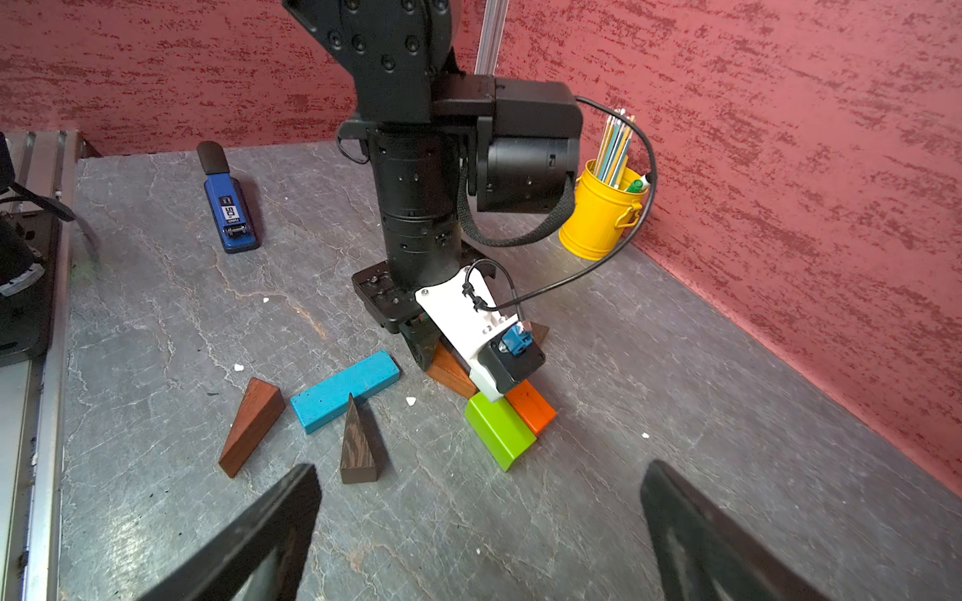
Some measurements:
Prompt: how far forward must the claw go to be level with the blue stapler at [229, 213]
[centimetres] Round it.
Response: Approximately 32 centimetres.

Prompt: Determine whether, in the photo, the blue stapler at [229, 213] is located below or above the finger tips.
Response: Above.

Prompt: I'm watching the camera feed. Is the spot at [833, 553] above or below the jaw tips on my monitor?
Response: Below.

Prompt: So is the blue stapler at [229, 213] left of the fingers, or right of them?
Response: Left.

